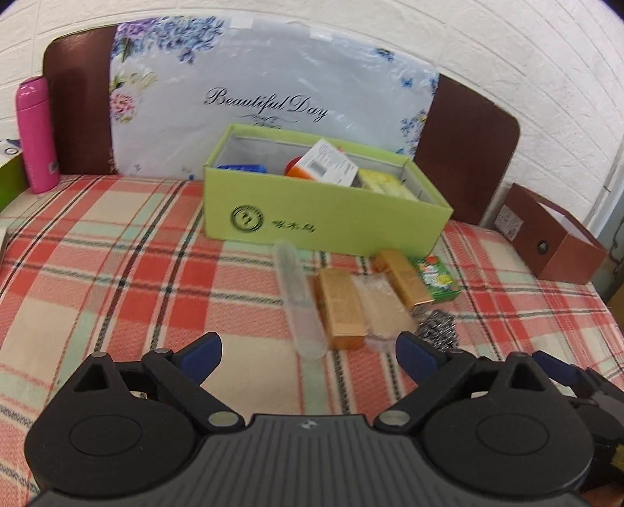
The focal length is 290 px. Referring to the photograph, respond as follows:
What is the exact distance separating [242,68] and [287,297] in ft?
1.012

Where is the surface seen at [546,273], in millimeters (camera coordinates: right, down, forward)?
(455, 18, 413)

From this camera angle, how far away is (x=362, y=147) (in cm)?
41.0

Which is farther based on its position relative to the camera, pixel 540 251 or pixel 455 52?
pixel 540 251

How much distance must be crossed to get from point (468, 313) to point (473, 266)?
0.353 ft

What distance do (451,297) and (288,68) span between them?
14.51 inches

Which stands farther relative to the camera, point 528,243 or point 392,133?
point 528,243

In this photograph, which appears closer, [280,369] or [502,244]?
[280,369]

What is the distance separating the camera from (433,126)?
398 mm

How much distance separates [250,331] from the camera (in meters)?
0.244

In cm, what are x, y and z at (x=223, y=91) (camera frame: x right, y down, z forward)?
(-11.7, -23.9, 34.0)

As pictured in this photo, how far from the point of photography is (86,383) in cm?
6.5

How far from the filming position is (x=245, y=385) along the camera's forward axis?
20.6 centimetres

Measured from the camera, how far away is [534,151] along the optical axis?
44.5 centimetres

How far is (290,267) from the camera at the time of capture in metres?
0.304

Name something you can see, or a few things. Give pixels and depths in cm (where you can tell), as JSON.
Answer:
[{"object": "packaged pillow", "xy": [265, 90], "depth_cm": 34.7}, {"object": "bottle", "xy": [35, 132]}, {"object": "blanket", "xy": [116, 273], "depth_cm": 24.9}, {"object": "headboard", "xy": [463, 144], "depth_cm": 41.7}, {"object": "tube", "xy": [298, 300], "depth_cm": 27.3}, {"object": "storage box", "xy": [327, 218], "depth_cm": 30.9}]

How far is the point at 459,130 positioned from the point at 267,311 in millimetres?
418

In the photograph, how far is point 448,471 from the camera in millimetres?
39
